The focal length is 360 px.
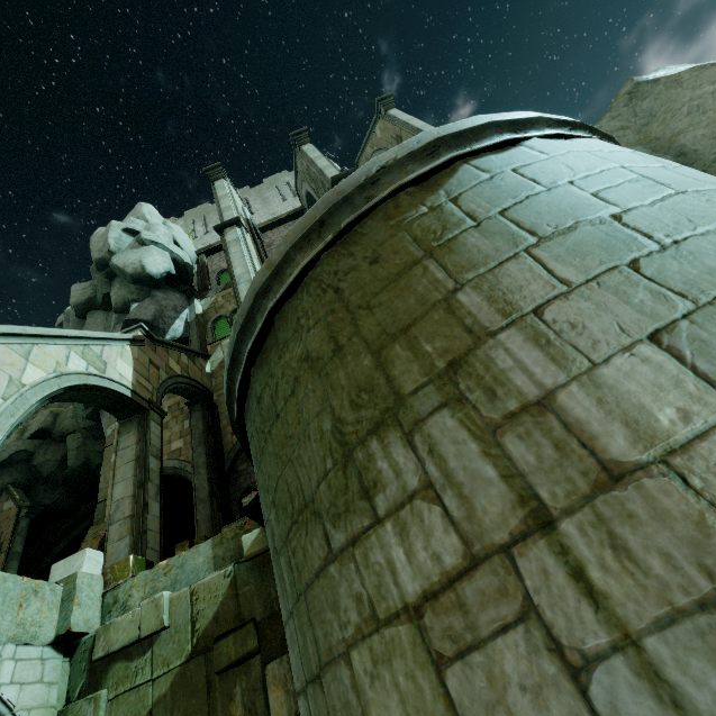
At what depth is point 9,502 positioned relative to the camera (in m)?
20.5

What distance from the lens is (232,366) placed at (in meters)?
3.62

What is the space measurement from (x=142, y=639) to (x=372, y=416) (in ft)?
18.1

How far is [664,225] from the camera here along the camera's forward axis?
6.08 ft

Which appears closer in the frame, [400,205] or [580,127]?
[400,205]

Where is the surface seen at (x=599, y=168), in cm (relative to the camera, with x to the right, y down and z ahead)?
(158, -125, 236)

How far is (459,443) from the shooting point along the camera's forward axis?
1.61 metres

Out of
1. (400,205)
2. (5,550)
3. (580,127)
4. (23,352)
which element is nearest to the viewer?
(400,205)

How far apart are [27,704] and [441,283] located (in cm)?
680

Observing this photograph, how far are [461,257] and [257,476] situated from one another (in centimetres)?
246

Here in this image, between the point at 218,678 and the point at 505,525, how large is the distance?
204 inches

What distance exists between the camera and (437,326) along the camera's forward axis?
197 cm

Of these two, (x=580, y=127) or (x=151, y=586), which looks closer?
(x=580, y=127)

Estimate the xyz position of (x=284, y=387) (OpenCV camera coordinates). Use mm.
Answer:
(-557, 222, 2739)

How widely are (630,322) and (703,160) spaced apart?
307 inches

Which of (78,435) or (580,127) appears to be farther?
(78,435)

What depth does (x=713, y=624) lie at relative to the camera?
100 cm

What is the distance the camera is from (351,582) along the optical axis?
179 centimetres

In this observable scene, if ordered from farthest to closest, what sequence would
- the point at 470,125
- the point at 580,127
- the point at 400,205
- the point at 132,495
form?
the point at 132,495
the point at 580,127
the point at 470,125
the point at 400,205

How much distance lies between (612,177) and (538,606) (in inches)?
96.5

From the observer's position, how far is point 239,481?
40.2ft

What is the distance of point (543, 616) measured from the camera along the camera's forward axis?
1191mm

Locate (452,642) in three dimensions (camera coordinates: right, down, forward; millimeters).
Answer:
(357, 1077, 1360)
